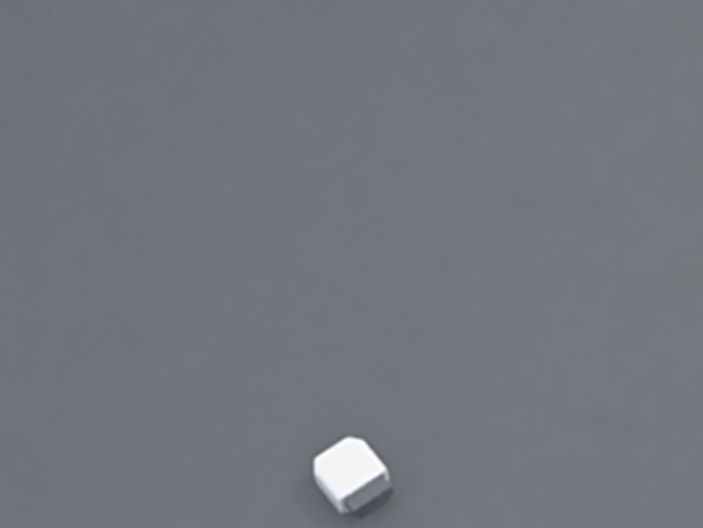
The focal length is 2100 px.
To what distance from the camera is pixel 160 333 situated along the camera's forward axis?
1073 mm

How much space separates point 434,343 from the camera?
3.434 ft

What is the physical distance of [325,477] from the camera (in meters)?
0.992

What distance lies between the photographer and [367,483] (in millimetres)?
989
